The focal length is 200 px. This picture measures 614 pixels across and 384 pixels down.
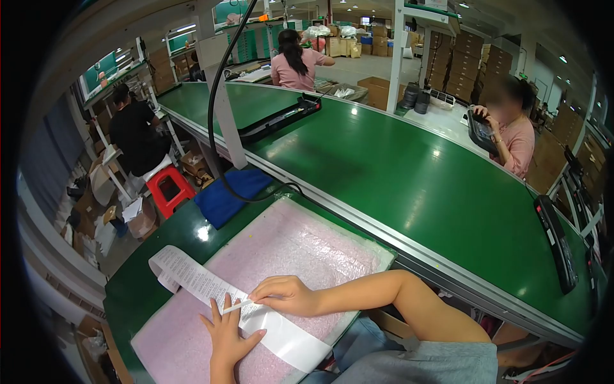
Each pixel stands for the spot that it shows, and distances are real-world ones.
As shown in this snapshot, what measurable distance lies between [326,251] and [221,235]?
285 mm

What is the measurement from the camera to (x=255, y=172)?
625 mm

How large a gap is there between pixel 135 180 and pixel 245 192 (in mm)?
2679

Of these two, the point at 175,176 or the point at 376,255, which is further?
the point at 175,176

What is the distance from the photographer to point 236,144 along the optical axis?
600 mm

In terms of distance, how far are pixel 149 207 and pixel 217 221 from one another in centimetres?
168.3

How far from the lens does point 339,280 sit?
38.5 cm

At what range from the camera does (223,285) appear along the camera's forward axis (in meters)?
0.377

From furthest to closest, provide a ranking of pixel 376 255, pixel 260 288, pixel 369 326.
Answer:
pixel 369 326
pixel 376 255
pixel 260 288

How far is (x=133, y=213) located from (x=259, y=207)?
166.0 cm

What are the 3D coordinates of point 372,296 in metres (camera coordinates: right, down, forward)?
(0.098, 0.190, 0.319)

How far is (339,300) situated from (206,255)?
35.2cm

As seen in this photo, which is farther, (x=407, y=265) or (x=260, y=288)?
(x=407, y=265)

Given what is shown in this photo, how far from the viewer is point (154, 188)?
1.296 meters

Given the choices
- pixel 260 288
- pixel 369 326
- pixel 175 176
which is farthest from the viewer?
pixel 175 176

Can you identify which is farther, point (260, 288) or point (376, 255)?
point (376, 255)

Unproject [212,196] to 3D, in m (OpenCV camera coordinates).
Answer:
(-0.338, 0.010, 0.560)

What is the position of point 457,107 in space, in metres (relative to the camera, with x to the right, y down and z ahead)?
(1.038, -0.644, 1.120)

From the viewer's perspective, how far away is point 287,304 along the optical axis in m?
0.276

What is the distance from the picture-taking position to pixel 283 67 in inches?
53.87

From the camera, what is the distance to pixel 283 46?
126.7 cm

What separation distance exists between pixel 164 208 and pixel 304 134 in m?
1.553

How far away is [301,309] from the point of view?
0.284 meters
